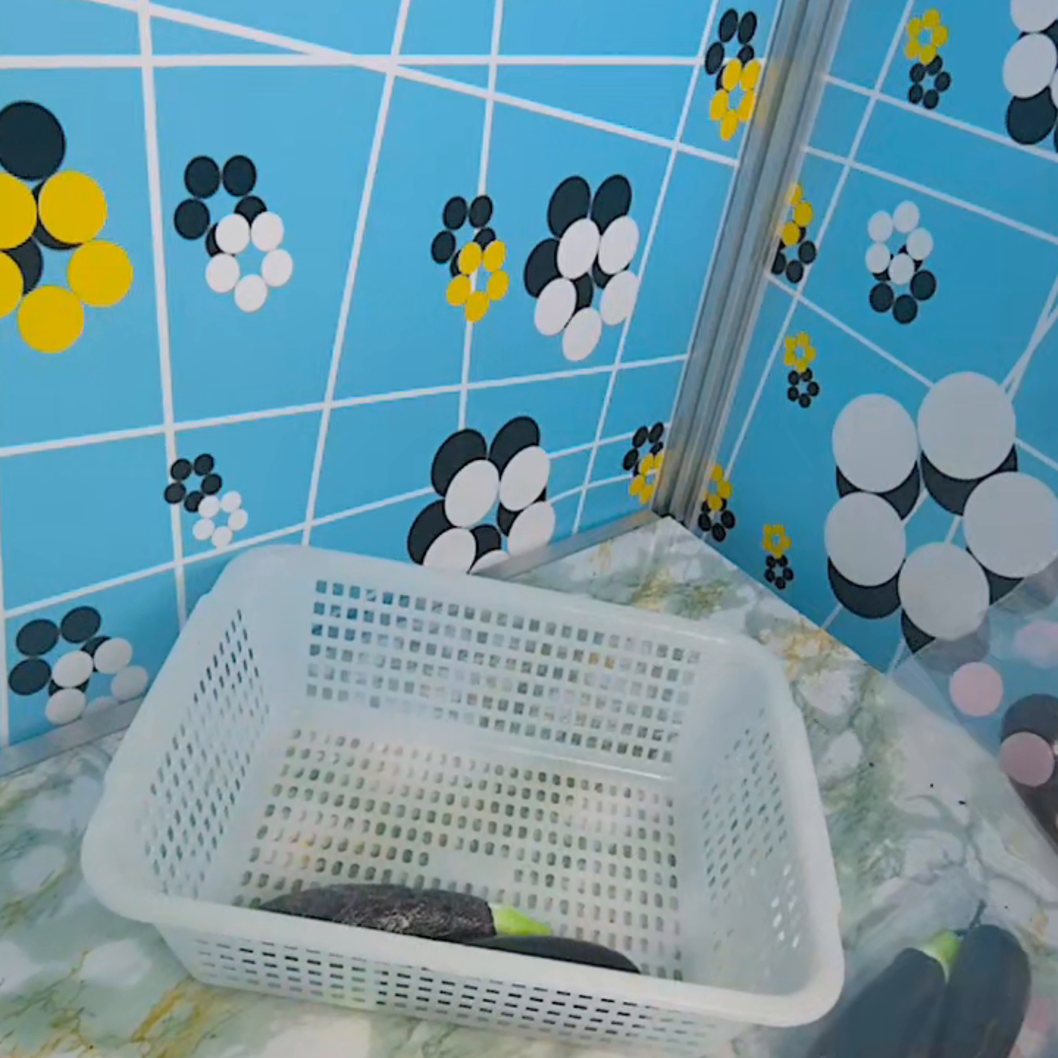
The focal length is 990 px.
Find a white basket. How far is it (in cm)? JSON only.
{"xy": [390, 722], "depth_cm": 66.1}
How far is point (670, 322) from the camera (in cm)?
88.1
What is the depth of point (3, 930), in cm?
51.1
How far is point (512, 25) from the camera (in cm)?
60.8
